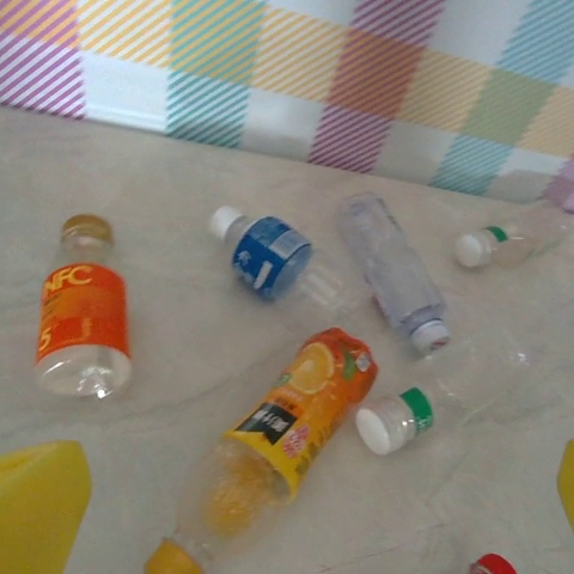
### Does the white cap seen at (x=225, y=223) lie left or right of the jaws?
left

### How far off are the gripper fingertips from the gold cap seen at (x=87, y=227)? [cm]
36.1

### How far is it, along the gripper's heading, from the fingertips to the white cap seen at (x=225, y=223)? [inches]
13.4

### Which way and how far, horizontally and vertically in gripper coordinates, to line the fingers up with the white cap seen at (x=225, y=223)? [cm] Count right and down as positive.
-8.5, 6.1

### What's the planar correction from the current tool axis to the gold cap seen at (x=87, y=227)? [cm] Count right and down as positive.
-19.2, 5.2

